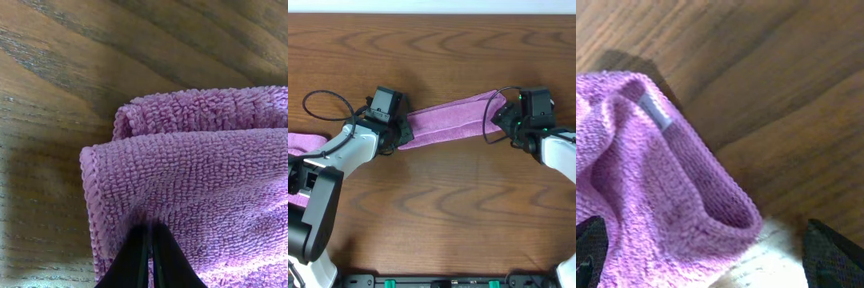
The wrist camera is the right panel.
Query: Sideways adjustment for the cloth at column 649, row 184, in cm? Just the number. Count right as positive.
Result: -2.2
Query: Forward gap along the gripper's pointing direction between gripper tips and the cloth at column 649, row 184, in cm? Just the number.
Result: 1.8
